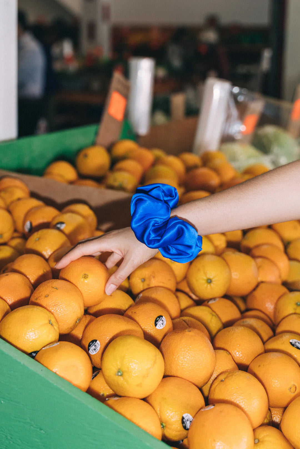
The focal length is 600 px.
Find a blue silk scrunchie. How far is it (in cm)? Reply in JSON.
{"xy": [162, 224], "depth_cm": 77.6}
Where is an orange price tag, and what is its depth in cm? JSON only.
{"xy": [117, 106], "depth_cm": 128.7}
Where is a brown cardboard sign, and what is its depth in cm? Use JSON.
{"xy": [113, 111], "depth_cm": 128.0}
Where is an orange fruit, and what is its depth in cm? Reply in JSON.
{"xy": [175, 406], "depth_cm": 72.4}
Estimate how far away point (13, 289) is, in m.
0.795
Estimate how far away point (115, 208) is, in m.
1.004
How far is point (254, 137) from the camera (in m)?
1.572
